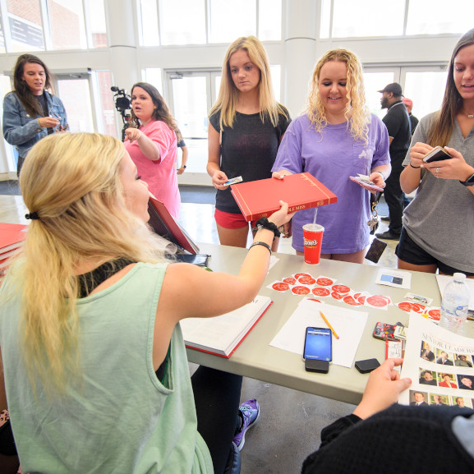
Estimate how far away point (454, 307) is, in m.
1.10
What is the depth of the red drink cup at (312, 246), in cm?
158.1
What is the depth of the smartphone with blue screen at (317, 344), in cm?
102.1
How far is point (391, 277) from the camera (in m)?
1.48
